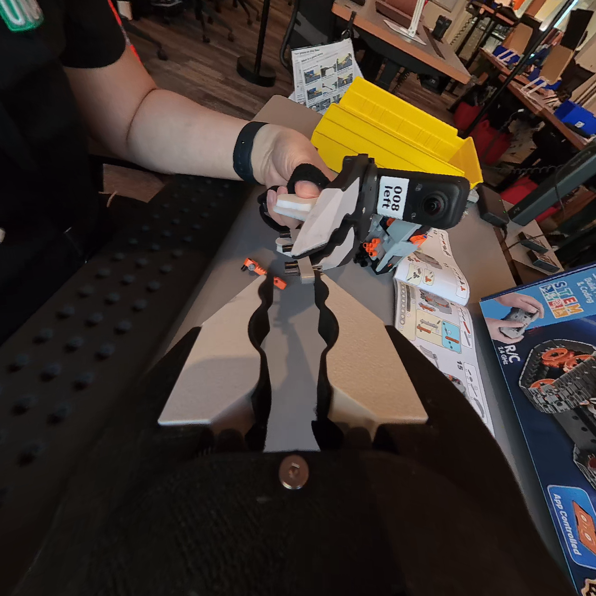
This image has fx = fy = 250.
Q: What's the z-distance of the point at (223, 239) from the camera in centimetres? Round it.
A: 29 centimetres
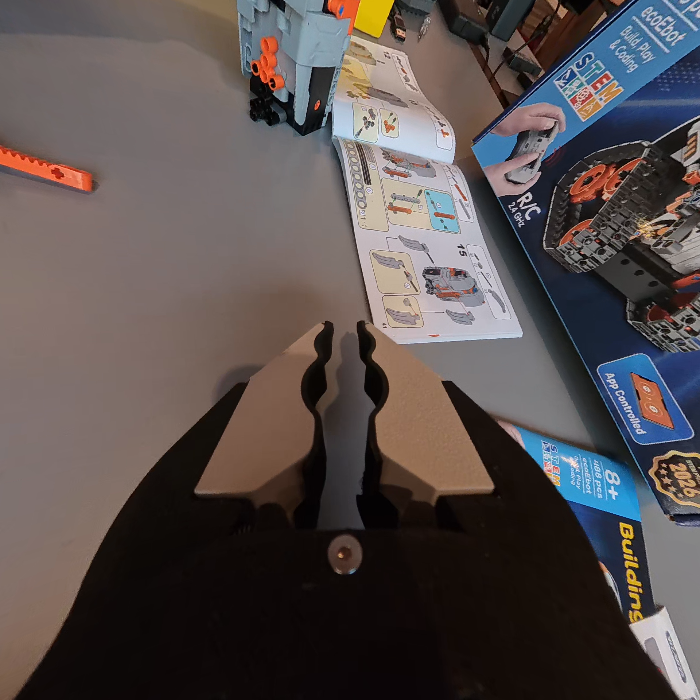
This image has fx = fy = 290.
Q: What's the z-distance of the point at (382, 91) from the camera in centimetres? Round it.
A: 28 centimetres
